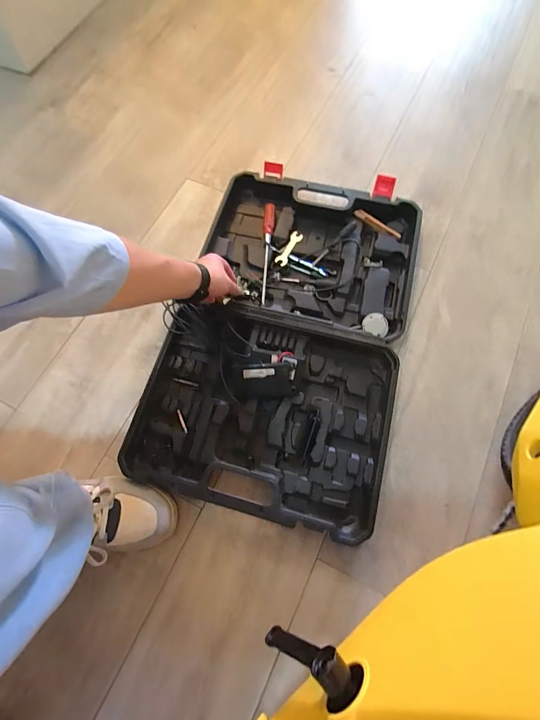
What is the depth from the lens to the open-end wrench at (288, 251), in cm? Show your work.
Opposite edges: (299, 232), (278, 264)
Physical size parallel to the image plane ≈ 8.0 cm
Apparent size = √((299 − 278)² + (264 − 232)²) = 38 px
Focal length ≈ 340 px
Depth = focal length × physical size / apparent size = 340 × 8.0 / 38 = 71.6 cm
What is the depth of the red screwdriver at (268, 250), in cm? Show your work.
Opposite edges: (267, 204), (264, 305)
Physical size parallel to the image plane ≈ 20.7 cm
Apparent size = √((267 − 264)² + (305 − 204)²) = 101 px
Depth = focal length × physical size / apparent size = 340 × 20.7 / 101 = 69.7 cm
